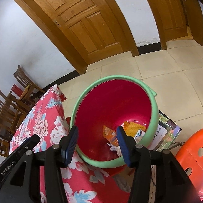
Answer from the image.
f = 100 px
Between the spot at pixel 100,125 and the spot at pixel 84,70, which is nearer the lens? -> the spot at pixel 100,125
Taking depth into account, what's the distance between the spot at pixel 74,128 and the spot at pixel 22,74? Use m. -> 2.014 meters
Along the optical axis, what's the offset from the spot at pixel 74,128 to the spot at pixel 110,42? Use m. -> 1.126 meters
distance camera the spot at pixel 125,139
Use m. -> 0.090 meters
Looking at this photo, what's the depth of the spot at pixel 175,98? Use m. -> 0.629 meters
